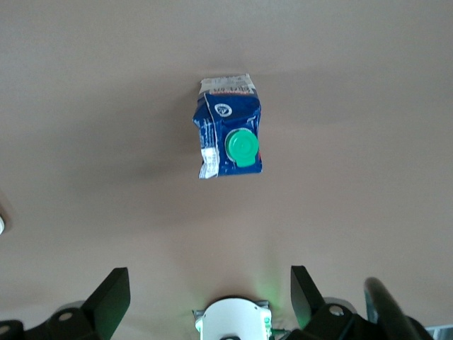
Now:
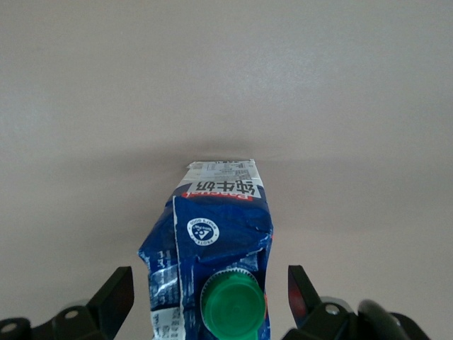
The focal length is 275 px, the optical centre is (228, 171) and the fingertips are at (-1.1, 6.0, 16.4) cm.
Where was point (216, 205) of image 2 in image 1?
[228, 97]
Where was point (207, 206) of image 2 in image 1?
[223, 98]
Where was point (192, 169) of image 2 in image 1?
[204, 84]
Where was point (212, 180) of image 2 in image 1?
[222, 87]
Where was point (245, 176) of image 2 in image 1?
[243, 84]
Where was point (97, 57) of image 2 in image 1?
out of view
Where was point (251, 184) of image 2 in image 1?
[247, 87]
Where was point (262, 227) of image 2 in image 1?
[255, 105]
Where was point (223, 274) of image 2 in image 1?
[235, 130]
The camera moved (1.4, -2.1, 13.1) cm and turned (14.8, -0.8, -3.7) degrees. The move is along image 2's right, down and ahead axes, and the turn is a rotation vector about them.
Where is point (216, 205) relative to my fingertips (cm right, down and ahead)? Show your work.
Match in image 1: (228, 97)
Lens distortion: small
With the camera's turn undone = (228, 97) rotated by (-14.8, 0.8, 3.7) degrees = (234, 170)
Parallax in y = 170 - 205 = -35 px
Pixels from centre = 170 - 171 = -1 px
Depth = (focal length · move down - pixels from centre · move ahead) / parallax = (275 · (-2.1) - (-1) · 13.1) / (-35) = (-577.5 - (-13.1)) / (-35) = -564.4 / (-35) = 16.1 cm
Right of the camera = (x - centre x) · depth / focal length = (216 - 228) · 16.1 / 275 = -0.7 cm
Down from the camera = (y - centre y) · depth / focal length = (205 - 171) · 16.1 / 275 = 2.0 cm
From the fingertips = (right, down, depth) - fingertips = (-0.7, 2.0, 16.1) - (-1.1, 6.0, 16.4) = (0.4, -4.0, -0.3) cm
Is that point where the fingertips would close? no
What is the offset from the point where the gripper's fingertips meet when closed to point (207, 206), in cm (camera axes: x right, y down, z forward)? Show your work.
Match in image 1: (223, 98)
Lens distortion: small
With the camera's turn undone = (223, 98) rotated by (-14.8, 0.8, 3.7) degrees = (229, 171)
Parallax in y = 171 - 206 = -35 px
Pixels from centre = 171 - 171 = 0 px
Depth = (focal length · move down - pixels from centre · move ahead) / parallax = (275 · (-2.1) - 0 · 13.1) / (-35) = (-577.5 - 0) / (-35) = -577.5 / (-35) = 16.5 cm
Right of the camera = (x - centre x) · depth / focal length = (207 - 228) · 16.5 / 275 = -1.3 cm
Down from the camera = (y - centre y) · depth / focal length = (206 - 171) · 16.5 / 275 = 2.1 cm
From the fingertips = (right, down, depth) - fingertips = (-1.3, 2.1, 16.5) - (-1.1, 6.0, 16.4) = (-0.2, -3.9, 0.1) cm
Is that point where the fingertips would close? no
